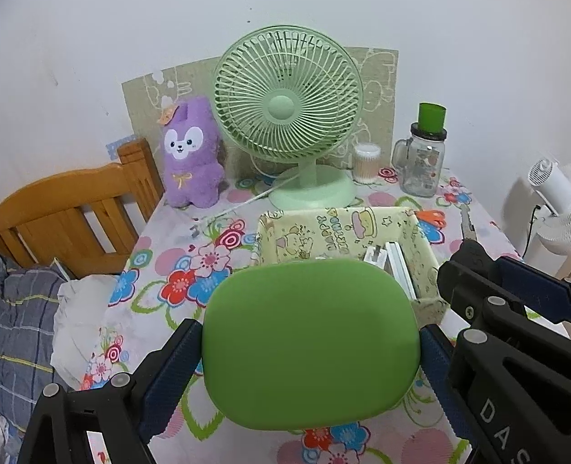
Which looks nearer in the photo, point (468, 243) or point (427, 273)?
point (468, 243)

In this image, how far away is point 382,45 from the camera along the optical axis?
1.488ft

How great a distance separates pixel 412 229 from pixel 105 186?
688 millimetres

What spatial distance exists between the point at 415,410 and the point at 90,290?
621mm

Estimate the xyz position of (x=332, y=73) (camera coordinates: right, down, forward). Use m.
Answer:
(0.055, -0.204, 0.311)

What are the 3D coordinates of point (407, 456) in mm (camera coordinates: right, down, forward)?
(115, 221, 187)

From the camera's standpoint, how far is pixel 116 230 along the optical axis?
0.693m

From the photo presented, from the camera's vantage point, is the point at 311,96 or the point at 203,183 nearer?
the point at 311,96

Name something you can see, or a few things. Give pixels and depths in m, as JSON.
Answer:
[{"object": "box", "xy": [342, 227], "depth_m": 0.355}, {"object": "green case", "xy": [311, 343], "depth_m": 0.102}]

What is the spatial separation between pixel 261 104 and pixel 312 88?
69 millimetres

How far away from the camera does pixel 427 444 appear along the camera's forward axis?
7.55 inches

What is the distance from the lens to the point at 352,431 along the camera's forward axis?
0.222m

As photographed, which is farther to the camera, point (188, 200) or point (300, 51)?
point (188, 200)

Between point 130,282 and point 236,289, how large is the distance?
0.391 meters

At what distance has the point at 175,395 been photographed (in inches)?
3.12

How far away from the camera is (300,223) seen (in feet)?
1.162

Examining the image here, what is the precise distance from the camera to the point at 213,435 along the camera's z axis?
23.0 centimetres

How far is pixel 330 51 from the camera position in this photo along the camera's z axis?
0.296m
